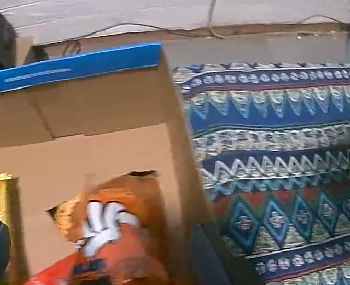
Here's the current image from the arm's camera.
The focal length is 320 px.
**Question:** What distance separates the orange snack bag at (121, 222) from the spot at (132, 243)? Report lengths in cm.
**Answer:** Estimated: 2 cm.

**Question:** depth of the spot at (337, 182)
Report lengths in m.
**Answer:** Roughly 0.33 m from the viewpoint.

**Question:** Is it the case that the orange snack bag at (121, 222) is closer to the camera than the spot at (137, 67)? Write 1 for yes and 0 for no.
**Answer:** 1

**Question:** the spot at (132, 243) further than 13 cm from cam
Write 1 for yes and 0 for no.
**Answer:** 1

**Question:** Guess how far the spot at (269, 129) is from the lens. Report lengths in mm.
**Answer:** Approximately 344 mm.

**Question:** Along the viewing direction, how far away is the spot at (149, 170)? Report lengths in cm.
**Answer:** Its depth is about 32 cm.

